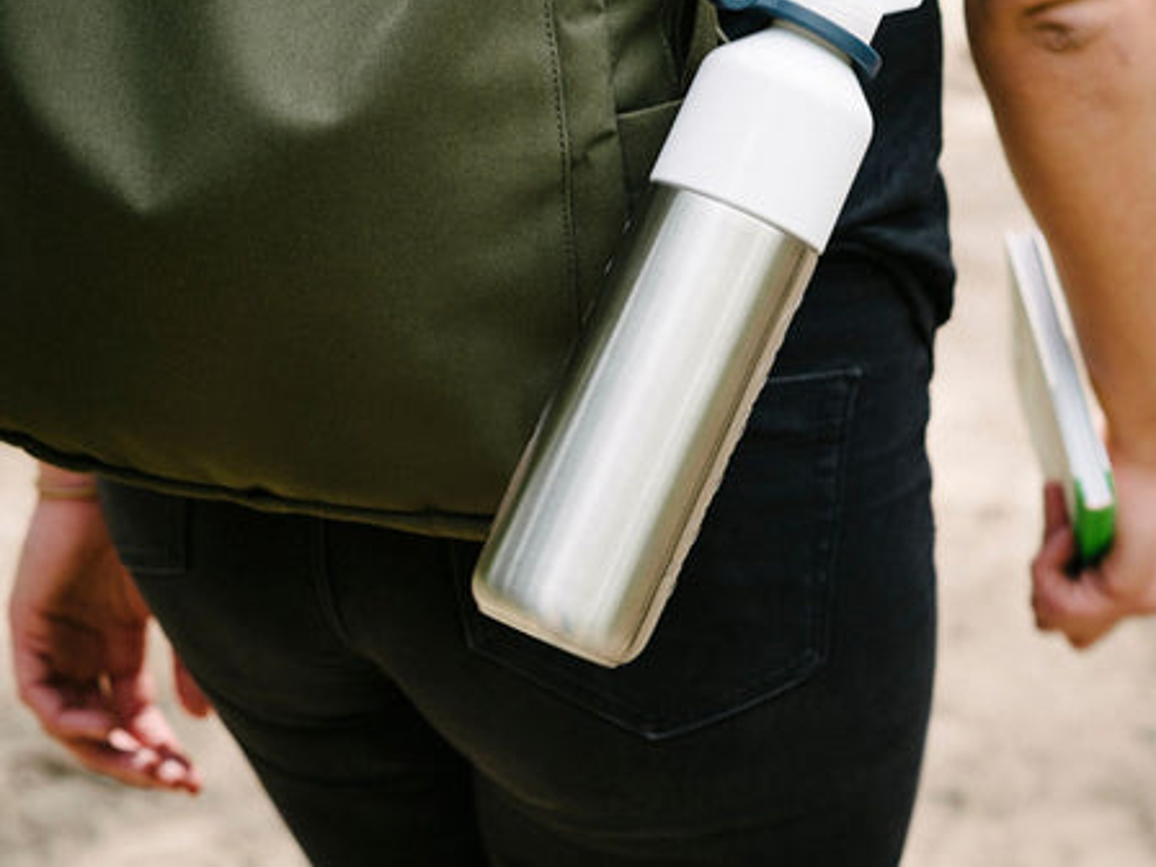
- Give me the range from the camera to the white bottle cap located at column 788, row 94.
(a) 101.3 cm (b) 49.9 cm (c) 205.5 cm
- a
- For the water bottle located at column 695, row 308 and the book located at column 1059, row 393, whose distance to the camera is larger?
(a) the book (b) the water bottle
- a
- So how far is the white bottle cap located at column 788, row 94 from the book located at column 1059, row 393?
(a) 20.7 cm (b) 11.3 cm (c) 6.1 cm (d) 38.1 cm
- d
